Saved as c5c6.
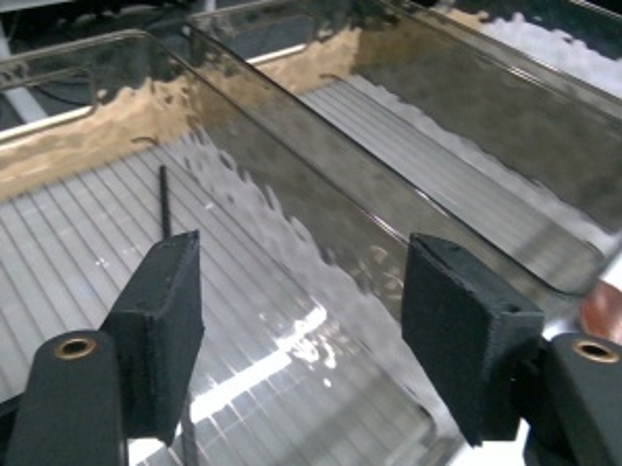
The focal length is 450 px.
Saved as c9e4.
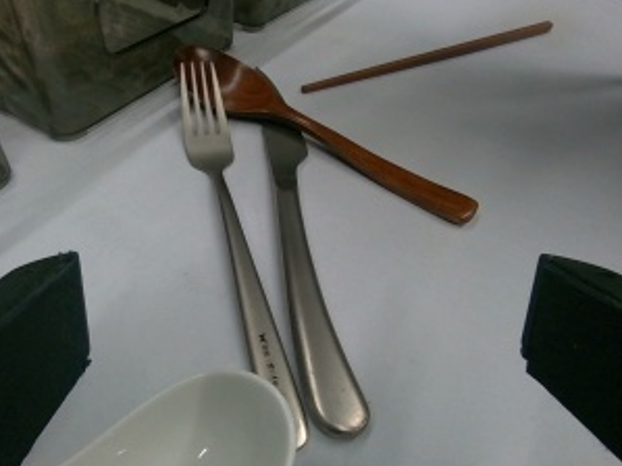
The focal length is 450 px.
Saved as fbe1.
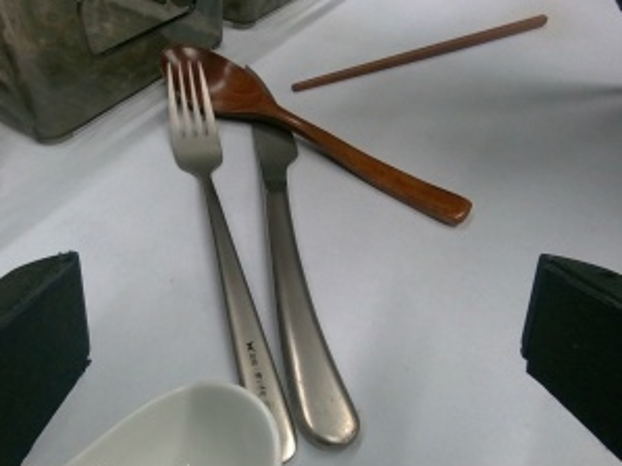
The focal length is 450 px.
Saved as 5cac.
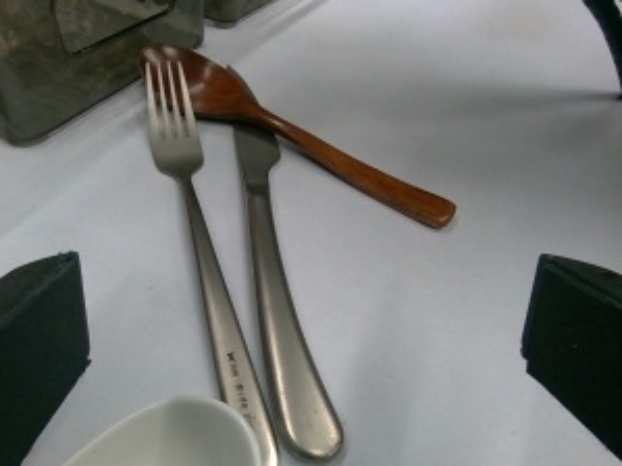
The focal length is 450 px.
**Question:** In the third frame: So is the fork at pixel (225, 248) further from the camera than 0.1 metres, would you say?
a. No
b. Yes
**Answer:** b

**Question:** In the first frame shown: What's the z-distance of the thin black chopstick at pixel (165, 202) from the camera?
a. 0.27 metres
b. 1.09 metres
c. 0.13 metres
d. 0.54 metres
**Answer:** a

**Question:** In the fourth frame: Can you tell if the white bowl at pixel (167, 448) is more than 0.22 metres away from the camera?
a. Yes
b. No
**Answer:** b

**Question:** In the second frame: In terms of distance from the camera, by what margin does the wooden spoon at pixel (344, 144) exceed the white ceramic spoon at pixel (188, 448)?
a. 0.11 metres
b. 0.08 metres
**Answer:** a

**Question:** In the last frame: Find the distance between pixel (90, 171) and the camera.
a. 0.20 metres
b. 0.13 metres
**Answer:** a

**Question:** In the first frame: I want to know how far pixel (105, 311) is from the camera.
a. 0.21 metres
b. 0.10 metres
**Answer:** a

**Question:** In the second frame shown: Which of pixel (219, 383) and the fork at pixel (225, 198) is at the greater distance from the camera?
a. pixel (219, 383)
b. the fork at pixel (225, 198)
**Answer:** b

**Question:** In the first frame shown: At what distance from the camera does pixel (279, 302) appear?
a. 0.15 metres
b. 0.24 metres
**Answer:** b

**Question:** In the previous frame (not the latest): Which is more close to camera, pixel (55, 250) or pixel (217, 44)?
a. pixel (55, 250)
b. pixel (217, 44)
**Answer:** a

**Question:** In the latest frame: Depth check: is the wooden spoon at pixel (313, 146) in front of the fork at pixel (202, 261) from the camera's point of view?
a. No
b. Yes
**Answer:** a

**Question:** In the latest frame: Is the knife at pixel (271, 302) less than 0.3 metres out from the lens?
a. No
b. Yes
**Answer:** b

